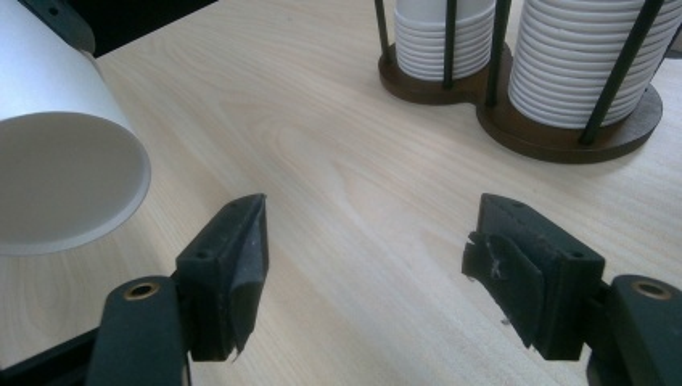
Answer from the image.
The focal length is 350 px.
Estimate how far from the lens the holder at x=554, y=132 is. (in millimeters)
roughly 212 millimeters
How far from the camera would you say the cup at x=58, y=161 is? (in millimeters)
roughly 99 millimeters
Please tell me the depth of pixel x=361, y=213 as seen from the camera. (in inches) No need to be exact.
roughly 8 inches
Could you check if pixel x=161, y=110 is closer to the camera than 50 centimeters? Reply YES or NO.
YES
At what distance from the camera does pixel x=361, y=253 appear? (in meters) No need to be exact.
roughly 0.20 meters
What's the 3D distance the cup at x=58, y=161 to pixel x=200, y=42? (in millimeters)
roughly 399 millimeters
